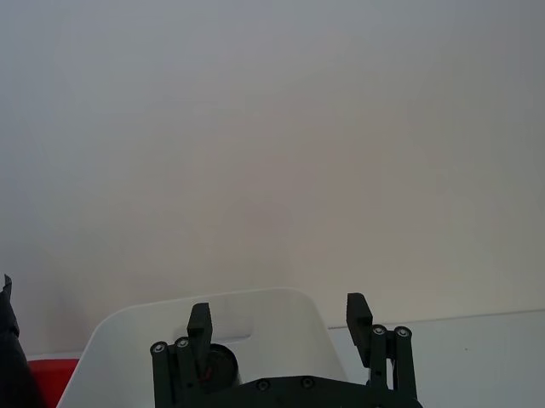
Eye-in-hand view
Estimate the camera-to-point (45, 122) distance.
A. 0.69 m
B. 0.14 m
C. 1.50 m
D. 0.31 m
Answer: D
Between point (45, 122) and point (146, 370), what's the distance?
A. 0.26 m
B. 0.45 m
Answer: A
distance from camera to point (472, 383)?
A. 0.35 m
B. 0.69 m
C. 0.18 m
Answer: A
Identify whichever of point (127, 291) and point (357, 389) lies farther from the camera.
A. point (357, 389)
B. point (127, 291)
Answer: B
